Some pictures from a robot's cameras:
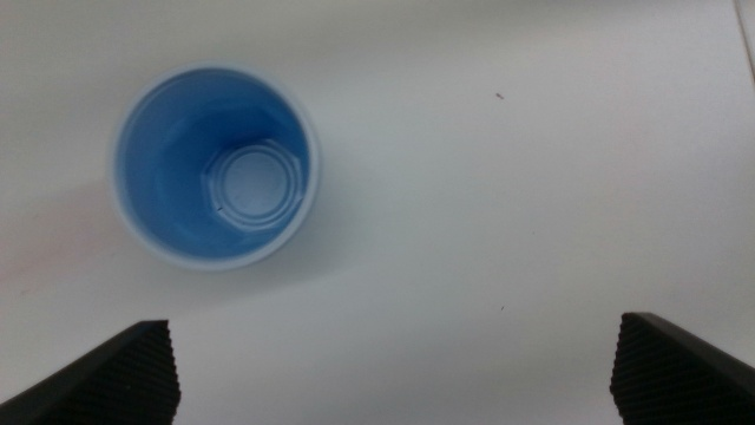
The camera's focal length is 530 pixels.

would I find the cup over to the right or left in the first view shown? left
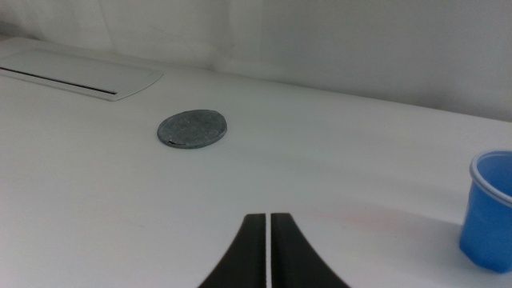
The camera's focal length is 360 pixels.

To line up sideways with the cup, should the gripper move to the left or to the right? right
